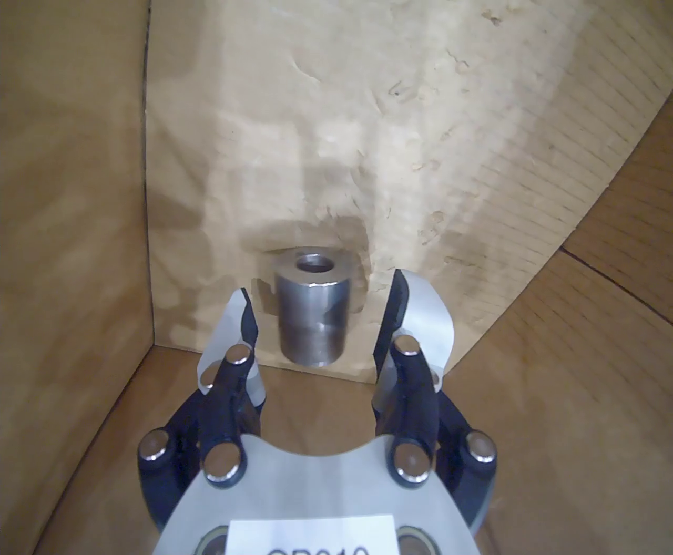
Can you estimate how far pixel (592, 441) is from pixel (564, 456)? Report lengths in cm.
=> 1.8 cm
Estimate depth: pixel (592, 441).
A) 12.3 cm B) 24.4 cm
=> A
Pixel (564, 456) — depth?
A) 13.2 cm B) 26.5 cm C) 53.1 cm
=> A
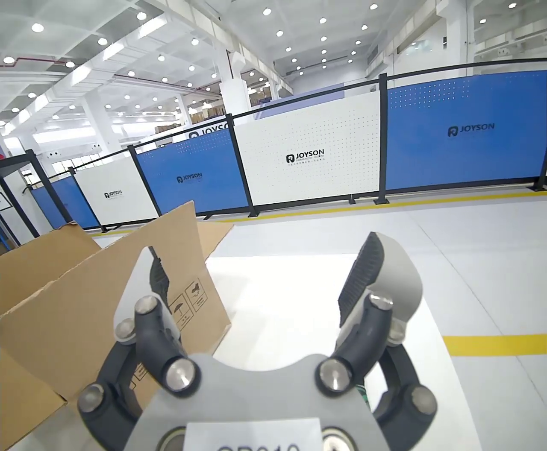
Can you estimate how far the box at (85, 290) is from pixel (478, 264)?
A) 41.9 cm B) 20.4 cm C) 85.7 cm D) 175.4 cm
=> D
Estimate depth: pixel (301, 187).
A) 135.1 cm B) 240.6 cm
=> B
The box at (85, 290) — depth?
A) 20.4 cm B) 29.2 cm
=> A
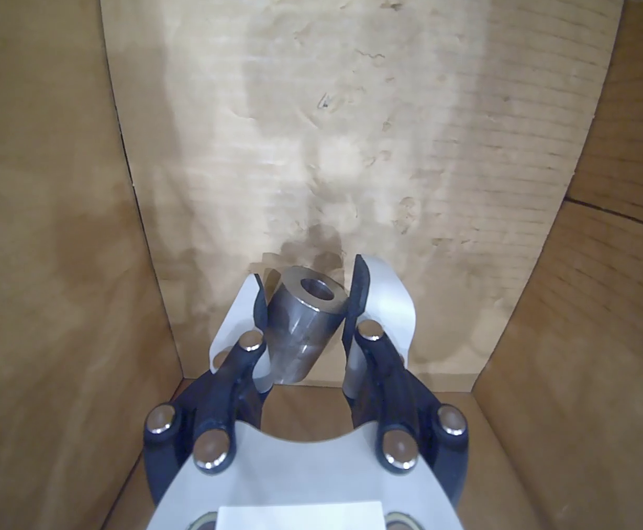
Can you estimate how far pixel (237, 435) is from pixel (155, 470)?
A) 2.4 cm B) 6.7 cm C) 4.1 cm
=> A
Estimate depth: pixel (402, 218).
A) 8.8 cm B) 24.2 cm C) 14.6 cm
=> C
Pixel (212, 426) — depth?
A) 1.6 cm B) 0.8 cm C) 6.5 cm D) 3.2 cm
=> C
